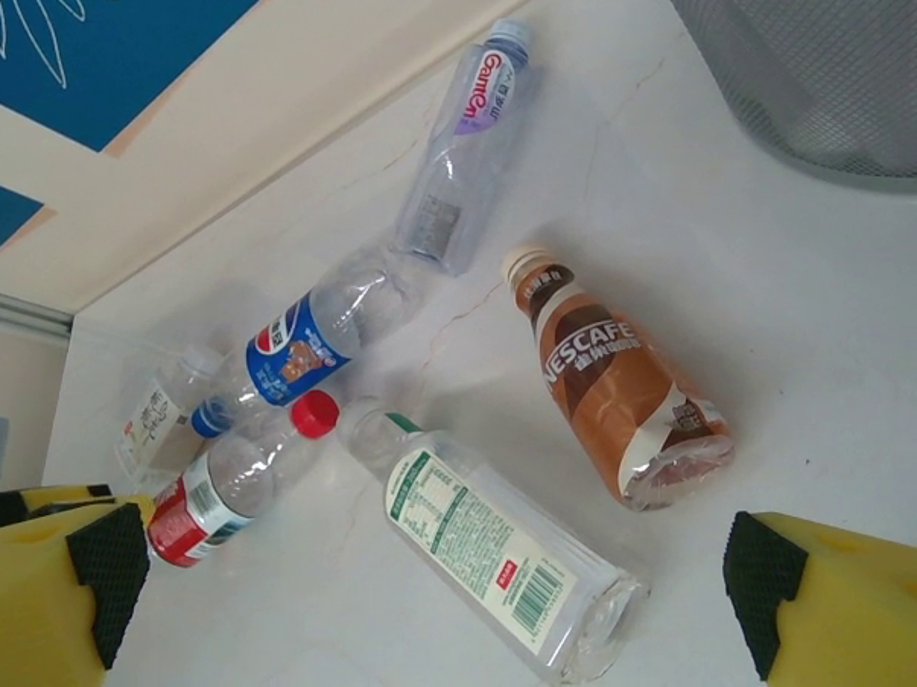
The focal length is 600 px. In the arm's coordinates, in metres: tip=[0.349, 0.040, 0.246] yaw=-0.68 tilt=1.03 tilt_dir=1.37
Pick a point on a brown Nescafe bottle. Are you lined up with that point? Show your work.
Brown Nescafe bottle: pixel (651, 435)
Spot straight below the gripper: (750, 561)
Offset right in the picture ≈ -0.017 m
Offset up in the picture ≈ 0.048 m
Picture right, in the arm's axes = (cos(yaw), sin(yaw)) = (cos(-0.68), sin(-0.68)) = (0.778, -0.629)
Picture up, in the arm's axes = (-sin(yaw), cos(yaw)) = (0.629, 0.778)
Move = offset right × picture right + offset up × picture up = -0.017 × (0.778, -0.629) + 0.048 × (0.629, 0.778) = (0.017, 0.048) m
New position = tip + move = (0.349, 0.040) + (0.017, 0.048) = (0.366, 0.088) m
Length of the move = √(0.017² + 0.048²) = 0.051 m
Lined up (within 0.02 m)? 0.051 ≥ 0.02, so no
